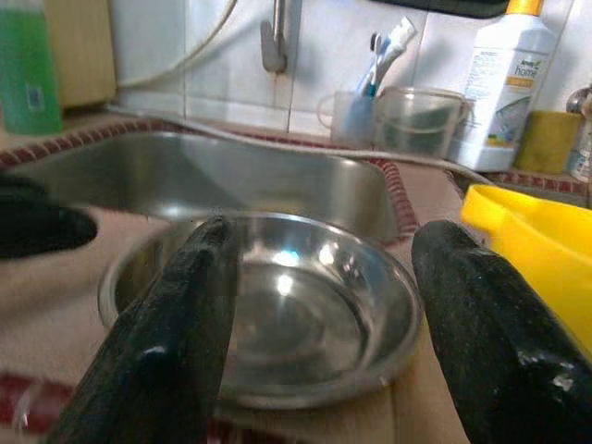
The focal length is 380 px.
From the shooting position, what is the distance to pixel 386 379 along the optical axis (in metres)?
0.142

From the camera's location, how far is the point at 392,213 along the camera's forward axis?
0.390 metres

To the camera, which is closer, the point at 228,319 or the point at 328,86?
the point at 228,319

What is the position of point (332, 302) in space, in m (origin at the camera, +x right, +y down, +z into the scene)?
(0.020, 0.047, 0.205)

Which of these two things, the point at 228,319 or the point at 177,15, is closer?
the point at 228,319

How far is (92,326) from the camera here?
0.574 ft

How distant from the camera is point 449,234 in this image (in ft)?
0.295

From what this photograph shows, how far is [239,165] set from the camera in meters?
0.598

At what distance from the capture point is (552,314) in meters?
0.062

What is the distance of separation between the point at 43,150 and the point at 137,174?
165 mm

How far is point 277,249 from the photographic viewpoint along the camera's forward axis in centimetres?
23.5

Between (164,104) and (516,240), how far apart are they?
0.643 meters

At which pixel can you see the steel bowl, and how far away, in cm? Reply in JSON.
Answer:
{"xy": [277, 297], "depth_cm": 21.2}

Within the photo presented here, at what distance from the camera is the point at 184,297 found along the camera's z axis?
6.5 cm

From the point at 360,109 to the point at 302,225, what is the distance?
0.375 metres

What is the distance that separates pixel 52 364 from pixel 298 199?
47.2 centimetres

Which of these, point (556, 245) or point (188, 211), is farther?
point (188, 211)

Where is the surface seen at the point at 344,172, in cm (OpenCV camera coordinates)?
(7.5, -6.8, 56.6)
